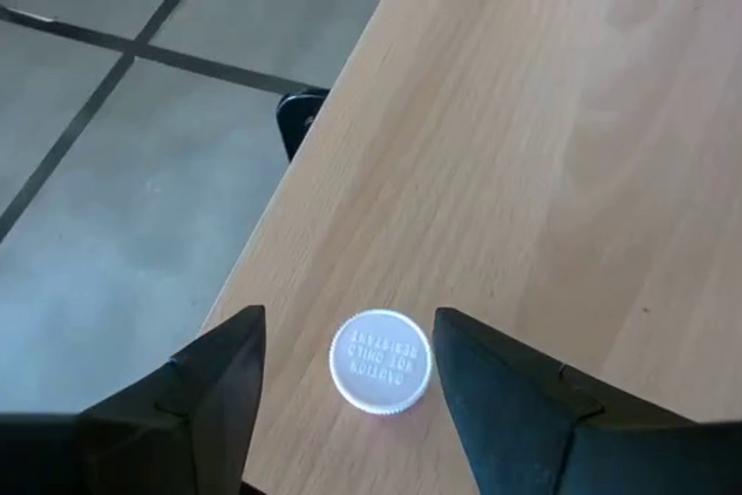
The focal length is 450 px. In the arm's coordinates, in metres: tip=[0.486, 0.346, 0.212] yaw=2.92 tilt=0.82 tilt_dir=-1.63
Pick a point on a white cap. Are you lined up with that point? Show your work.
White cap: pixel (379, 349)
Spot straight below the gripper: (361, 336)
Gap right in the image ≈ 0.005 m
Gap up in the image ≈ -0.003 m
Image right, in the arm's axes = (cos(yaw), sin(yaw)) = (cos(2.92), sin(2.92)) = (-0.976, 0.220)
Image up, in the arm's axes = (-sin(yaw), cos(yaw)) = (-0.220, -0.976)
Move = gap right * image right + gap up * image up = 0.005 * (-0.976, 0.220) + (-0.003) * (-0.220, -0.976) = (-0.004, 0.004) m
Goal = tip + move = (0.486, 0.346) + (-0.004, 0.004) = (0.482, 0.350) m
Distance to move = sqrt((-0.004)^2 + 0.004^2) = 0.006 m
Lined up (within 0.02 m)? 0.006 < 0.02, so yes
